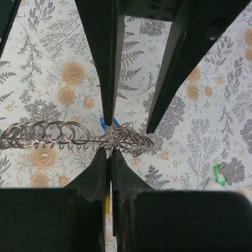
From where this photo was taken, how far away is the surface at (163, 26), in cm? A rough figure will do. Spell it out. Forty-one centimetres
What depth would a depth sensor at the camera report for the surface at (4, 127), in cm? A rough figure will do. Spell it out. Thirty-one centimetres
Tell me the distance from the viewpoint to the surface at (25, 202). (in cm) A rough figure will do. Spell it out. Three centimetres
